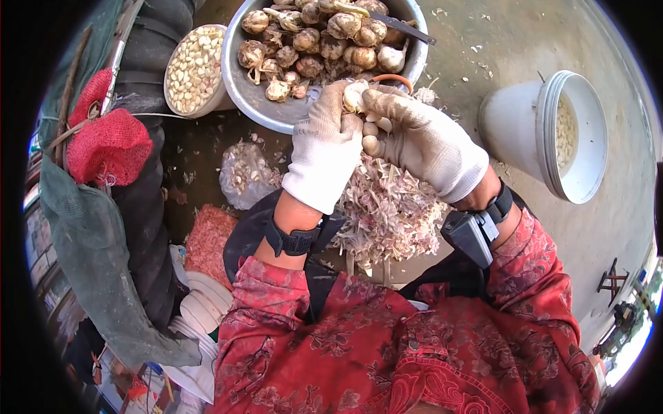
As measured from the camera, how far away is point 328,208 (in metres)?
0.230

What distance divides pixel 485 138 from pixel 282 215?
26.84 inches

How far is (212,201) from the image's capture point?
2.505ft

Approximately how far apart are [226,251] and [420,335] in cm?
29.7

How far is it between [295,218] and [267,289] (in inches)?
3.92

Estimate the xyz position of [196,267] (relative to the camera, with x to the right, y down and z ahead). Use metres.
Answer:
(-0.549, 0.207, 0.607)

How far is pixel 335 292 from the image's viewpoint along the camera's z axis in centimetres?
37.0

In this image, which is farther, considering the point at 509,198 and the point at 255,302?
the point at 255,302

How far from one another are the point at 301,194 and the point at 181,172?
88.1 cm

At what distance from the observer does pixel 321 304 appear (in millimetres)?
346

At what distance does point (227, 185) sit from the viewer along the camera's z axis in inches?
26.59

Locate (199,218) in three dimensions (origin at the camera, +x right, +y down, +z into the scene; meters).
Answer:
(-0.570, 0.032, 0.672)

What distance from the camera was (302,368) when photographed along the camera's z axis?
171 mm

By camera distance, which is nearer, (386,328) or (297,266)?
(386,328)

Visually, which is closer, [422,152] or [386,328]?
[422,152]

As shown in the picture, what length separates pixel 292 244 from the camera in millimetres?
227

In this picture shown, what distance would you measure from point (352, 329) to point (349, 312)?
0.040m

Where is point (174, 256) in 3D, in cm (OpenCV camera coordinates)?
(-91.6, 24.7, 82.8)

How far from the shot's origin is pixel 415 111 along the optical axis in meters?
0.169

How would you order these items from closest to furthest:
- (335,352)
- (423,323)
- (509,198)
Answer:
1. (509,198)
2. (335,352)
3. (423,323)

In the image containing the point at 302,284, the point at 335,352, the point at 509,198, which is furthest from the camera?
the point at 302,284

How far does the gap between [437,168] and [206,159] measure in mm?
832

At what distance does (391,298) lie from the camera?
35.3 cm
